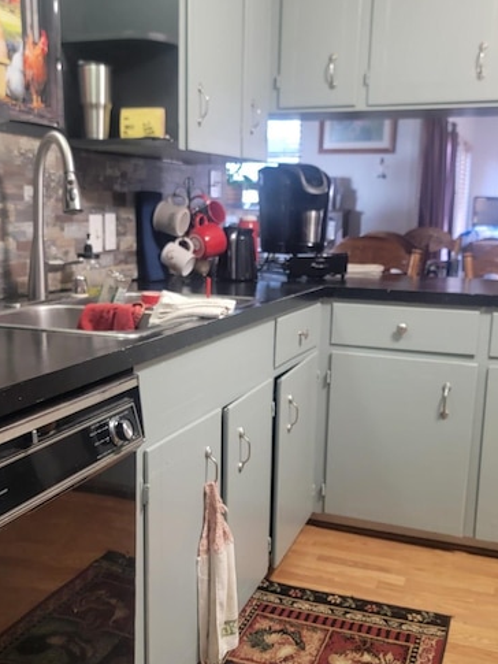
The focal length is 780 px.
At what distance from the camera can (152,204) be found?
2.68 metres

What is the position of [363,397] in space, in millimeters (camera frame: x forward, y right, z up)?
(2709, 395, -230)

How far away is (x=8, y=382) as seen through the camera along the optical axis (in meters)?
1.07

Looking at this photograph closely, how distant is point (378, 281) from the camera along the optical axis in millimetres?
2984

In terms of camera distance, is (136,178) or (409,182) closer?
(136,178)

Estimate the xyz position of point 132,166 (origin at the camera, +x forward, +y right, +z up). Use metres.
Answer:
(2.64, -0.40, 0.56)

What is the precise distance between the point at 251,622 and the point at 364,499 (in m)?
0.76

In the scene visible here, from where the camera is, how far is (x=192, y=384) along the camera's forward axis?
1691mm

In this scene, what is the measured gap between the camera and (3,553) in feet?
3.47

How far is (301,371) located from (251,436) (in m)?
0.49

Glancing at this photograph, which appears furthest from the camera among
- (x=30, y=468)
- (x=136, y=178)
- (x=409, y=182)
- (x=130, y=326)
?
(x=409, y=182)

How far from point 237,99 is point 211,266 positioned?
1.87 ft

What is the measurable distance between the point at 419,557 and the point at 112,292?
4.56 feet

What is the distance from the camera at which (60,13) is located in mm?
2234

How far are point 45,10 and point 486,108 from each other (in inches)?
62.4

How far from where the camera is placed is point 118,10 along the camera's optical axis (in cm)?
228

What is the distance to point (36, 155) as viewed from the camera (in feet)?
6.69

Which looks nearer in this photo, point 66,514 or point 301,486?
point 66,514

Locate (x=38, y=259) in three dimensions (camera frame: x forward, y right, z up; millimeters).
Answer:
(2021, -549, 188)

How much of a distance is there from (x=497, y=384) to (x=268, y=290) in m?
0.81

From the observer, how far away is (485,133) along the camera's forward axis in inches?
363

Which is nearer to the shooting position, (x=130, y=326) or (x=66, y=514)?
(x=66, y=514)

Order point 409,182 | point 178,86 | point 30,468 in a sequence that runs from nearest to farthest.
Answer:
point 30,468 < point 178,86 < point 409,182
